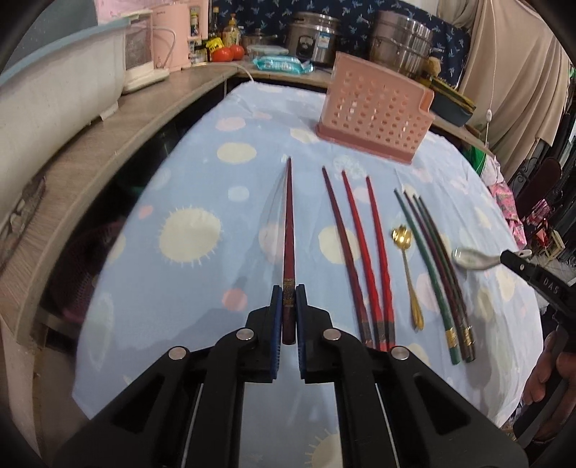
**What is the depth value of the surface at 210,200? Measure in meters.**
0.223 m

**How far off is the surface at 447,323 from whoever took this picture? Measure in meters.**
0.171 m

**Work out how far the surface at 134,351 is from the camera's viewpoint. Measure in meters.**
0.124 m

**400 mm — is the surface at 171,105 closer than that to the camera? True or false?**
true

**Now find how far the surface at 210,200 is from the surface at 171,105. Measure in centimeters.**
21.1 cm

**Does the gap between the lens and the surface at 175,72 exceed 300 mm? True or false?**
true

